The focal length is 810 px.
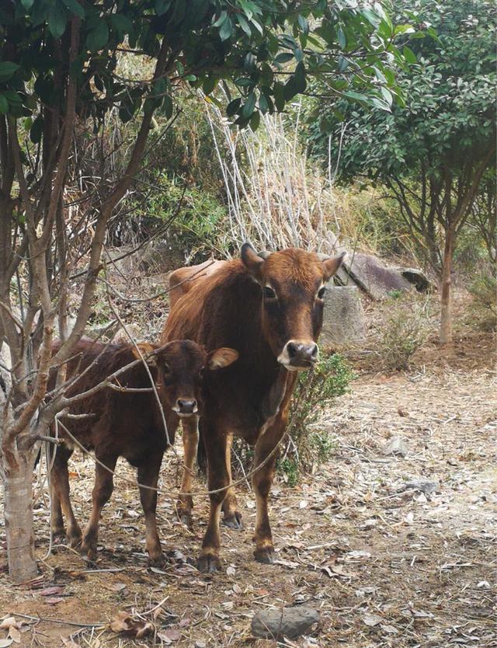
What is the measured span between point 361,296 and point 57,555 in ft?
40.0

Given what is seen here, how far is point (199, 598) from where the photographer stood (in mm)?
4742

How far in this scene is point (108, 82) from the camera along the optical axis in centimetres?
405

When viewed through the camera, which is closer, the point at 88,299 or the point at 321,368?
the point at 88,299

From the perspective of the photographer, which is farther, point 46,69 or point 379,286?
point 379,286

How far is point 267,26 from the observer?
371 cm

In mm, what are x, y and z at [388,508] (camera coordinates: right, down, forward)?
(1181, 1554, 6789)

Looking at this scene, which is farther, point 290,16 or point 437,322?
point 437,322

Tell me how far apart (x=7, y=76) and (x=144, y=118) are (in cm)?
93

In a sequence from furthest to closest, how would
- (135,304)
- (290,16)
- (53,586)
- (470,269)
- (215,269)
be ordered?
1. (470,269)
2. (135,304)
3. (215,269)
4. (53,586)
5. (290,16)

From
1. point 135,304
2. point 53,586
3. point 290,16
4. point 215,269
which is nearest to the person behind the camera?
point 290,16

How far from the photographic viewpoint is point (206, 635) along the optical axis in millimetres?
4281

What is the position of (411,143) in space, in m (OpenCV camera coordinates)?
(2.24, -2.48, 11.06)

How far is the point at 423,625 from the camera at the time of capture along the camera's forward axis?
4566 mm

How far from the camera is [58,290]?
4.41 m

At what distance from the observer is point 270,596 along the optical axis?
16.1 feet

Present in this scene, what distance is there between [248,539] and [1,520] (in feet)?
5.92

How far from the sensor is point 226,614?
455 cm

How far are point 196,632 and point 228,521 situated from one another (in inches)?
80.0

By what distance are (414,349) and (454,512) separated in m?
5.53

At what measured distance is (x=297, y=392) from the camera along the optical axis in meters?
7.24

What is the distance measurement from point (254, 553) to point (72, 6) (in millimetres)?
3890

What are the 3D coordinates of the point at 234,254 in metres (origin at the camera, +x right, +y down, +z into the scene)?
(-0.17, -0.89, 10.37)
